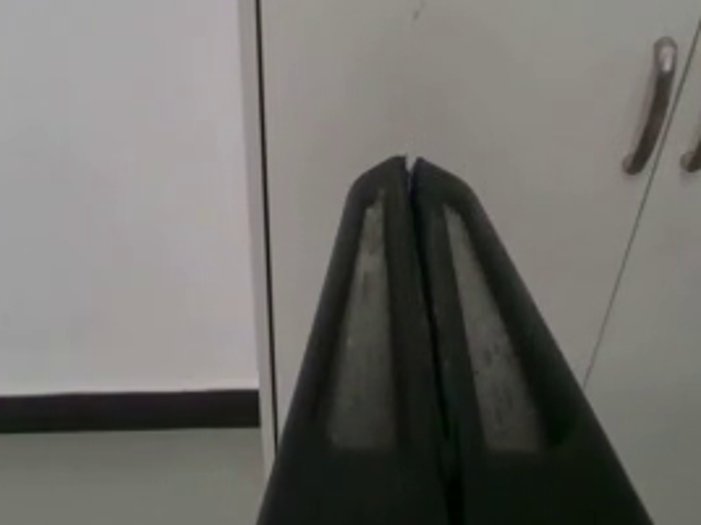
- Depth reading at the surface at [139, 74]?
(a) 198.0 cm
(b) 123.5 cm
(c) 77.1 cm
- c
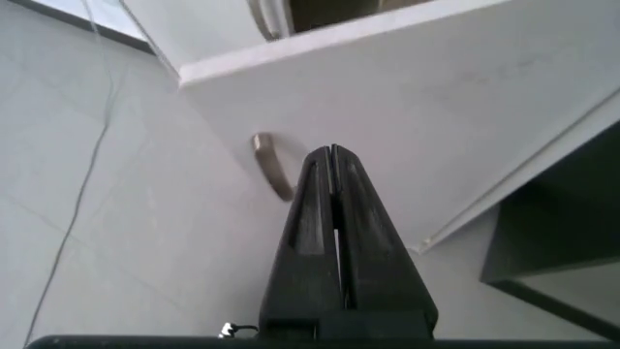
- Depth reading at the surface at [201, 192]?
(a) 50.1 cm
(b) 34.7 cm
(c) 104.2 cm
(d) 72.2 cm
- c
